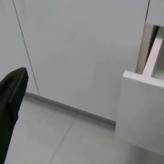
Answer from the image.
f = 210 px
Report the depth value at the cabinet doors at 83,26. Report lengths in inches. Format: JSON Answer: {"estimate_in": 22.7}
Camera distance of the spot at 76,133? Report lengths in inches. Format: JSON Answer: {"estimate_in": 33.6}
In this image, is the spot at 37,43 over 10 in away from the camera? Format: JSON Answer: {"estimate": true}
Which is at a greater distance from the camera, the spot at 60,43 or the spot at 113,153? Format: JSON Answer: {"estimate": "spot at 113,153"}
What's the camera depth reading for the spot at 102,49? Report lengths in inches. Format: JSON Answer: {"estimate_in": 23.5}
Range to the spot at 43,0? Report lengths in inches. Format: JSON Answer: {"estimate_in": 22.6}
